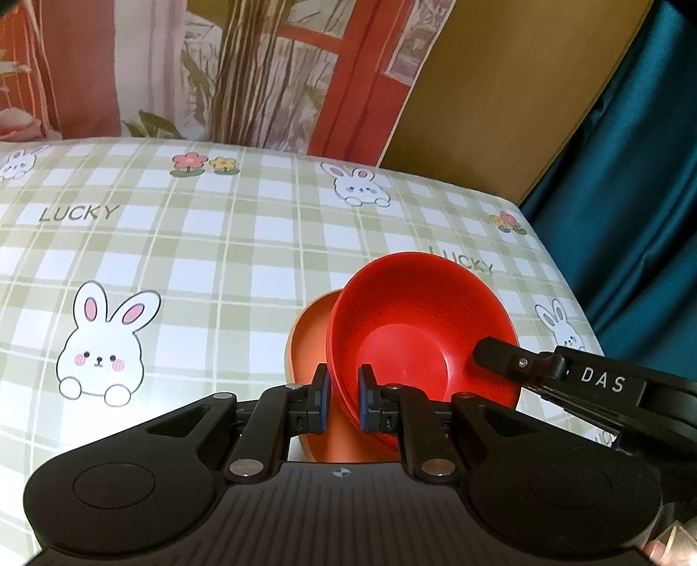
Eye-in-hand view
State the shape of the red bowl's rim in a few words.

Round, like a circle.

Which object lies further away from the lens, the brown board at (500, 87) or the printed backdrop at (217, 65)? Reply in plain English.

The brown board, I'd say.

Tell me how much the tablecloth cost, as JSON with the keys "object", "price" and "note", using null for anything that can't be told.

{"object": "tablecloth", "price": null, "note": "The price can't be told from the photo."}

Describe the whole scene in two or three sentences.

A black two-fingered gripper holds a red bowl tilted on its side, over or against an orange dish on a table. The table is covered with a pale green and white checked cloth printed with white rabbits, flowers and the word "LUCKY". Behind it are a printed backdrop, a plain brown panel and a teal curtain.

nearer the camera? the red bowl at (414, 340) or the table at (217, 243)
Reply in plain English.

The red bowl is the nearer one.

